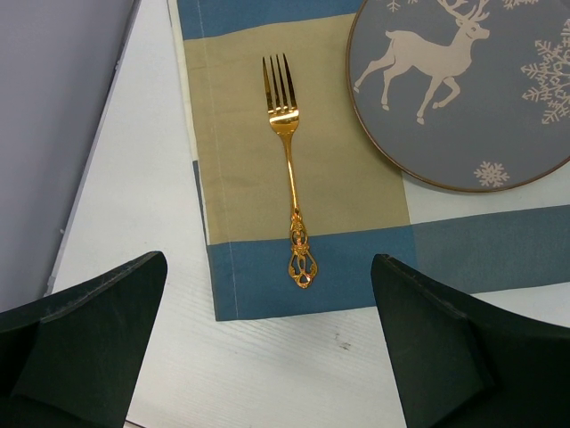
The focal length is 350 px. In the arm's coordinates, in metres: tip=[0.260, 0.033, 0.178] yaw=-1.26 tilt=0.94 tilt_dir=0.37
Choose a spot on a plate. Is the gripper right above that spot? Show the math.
Plate: pixel (460, 84)
Going straight down, the gripper lands at: (290, 249)
Gap right in the image ≈ 0.146 m
Gap up in the image ≈ 0.141 m
Image right, in the arm's axes = (cos(yaw), sin(yaw)) = (cos(-1.26), sin(-1.26)) = (0.306, -0.952)
Image up, in the arm's axes = (-sin(yaw), cos(yaw)) = (0.952, 0.306)
Move = gap right × image right + gap up × image up = 0.146 × (0.306, -0.952) + 0.141 × (0.952, 0.306) = (0.179, -0.096) m
New position = tip + move = (0.260, 0.033) + (0.179, -0.096) = (0.439, -0.063) m
Distance to move = √(0.179² + (-0.096)²) = 0.203 m
Lined up (within 0.02 m)? 0.203 ≥ 0.02, so no
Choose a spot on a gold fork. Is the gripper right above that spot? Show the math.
Gold fork: pixel (283, 113)
Going straight down, the gripper lands at: (290, 249)
Gap right in the image ≈ -0.006 m
Gap up in the image ≈ 0.122 m
Image right, in the arm's axes = (cos(yaw), sin(yaw)) = (cos(-1.26), sin(-1.26)) = (0.306, -0.952)
Image up, in the arm's axes = (-sin(yaw), cos(yaw)) = (0.952, 0.306)
Move = gap right × image right + gap up × image up = -0.006 × (0.306, -0.952) + 0.122 × (0.952, 0.306) = (0.114, 0.043) m
New position = tip + move = (0.260, 0.033) + (0.114, 0.043) = (0.374, 0.076) m
Distance to move = √(0.114² + 0.043²) = 0.122 m
Lined up (within 0.02 m)? 0.122 ≥ 0.02, so no
